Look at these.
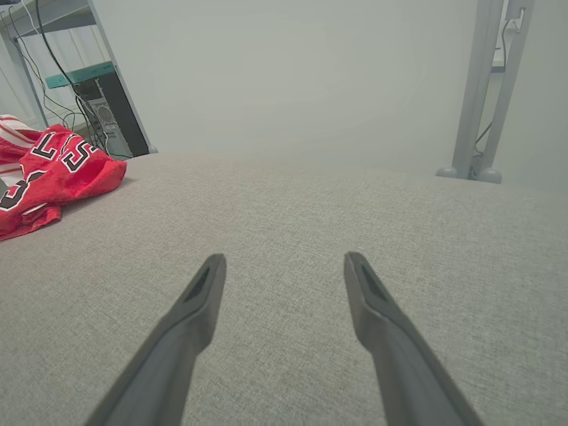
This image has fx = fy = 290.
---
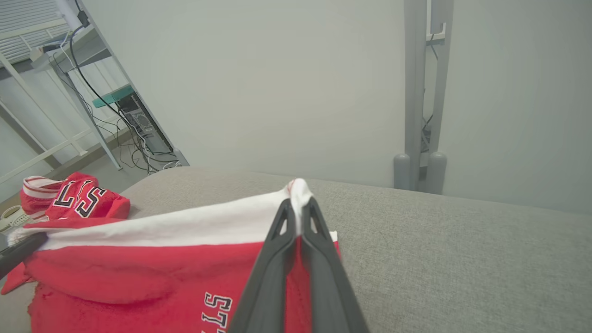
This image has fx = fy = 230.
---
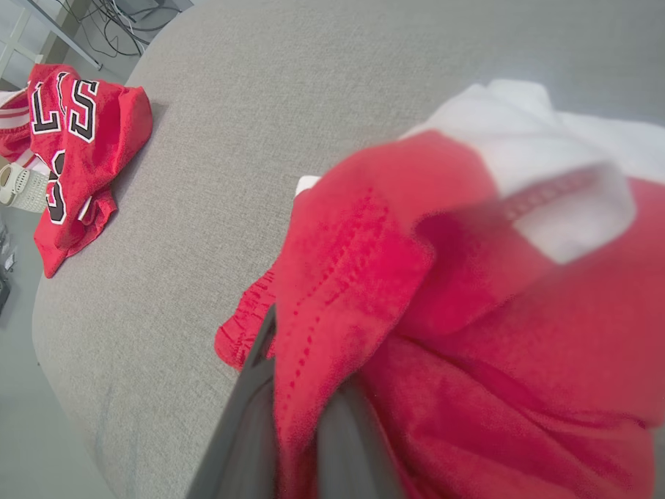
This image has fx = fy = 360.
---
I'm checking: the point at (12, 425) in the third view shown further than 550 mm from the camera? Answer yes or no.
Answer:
Yes.
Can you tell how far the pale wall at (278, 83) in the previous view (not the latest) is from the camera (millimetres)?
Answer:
The camera is 612 mm from the pale wall at (278, 83) in the previous view (not the latest).
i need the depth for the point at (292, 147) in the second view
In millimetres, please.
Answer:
It's 739 mm away.
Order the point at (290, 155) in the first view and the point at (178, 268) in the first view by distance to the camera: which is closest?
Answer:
It looks like the point at (178, 268) in the first view is nearer.
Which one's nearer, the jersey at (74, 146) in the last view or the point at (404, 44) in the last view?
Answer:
The point at (404, 44) in the last view sits closer.
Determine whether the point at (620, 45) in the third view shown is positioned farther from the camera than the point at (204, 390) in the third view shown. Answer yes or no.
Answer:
No.
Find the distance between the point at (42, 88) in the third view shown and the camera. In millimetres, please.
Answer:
330 mm.
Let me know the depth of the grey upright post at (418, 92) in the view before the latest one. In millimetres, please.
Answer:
It's roughly 482 mm from the lens.
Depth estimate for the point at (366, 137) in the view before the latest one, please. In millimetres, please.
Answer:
The point at (366, 137) in the view before the latest one sits about 599 mm away.
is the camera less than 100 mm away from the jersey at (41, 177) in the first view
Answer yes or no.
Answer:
No.
